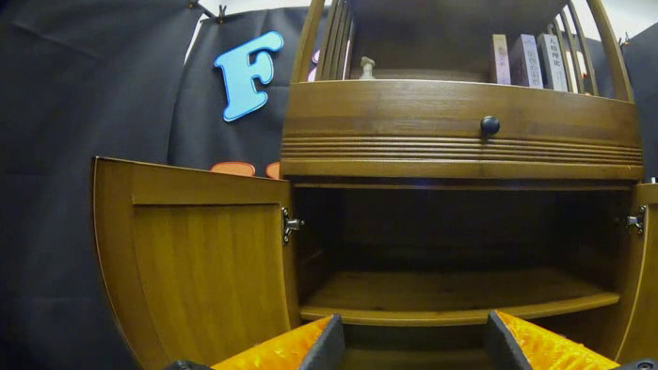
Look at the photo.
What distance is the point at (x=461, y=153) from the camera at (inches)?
I'd say 13.6 inches.
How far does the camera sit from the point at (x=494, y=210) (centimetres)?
It's 64.6 centimetres away.
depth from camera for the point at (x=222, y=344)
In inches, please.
It's 9.8 inches away.
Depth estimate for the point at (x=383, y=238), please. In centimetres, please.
Close to 72.4 centimetres.
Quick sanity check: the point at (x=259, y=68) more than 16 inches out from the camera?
yes
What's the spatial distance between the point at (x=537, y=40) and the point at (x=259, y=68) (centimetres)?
About 85.6 centimetres.
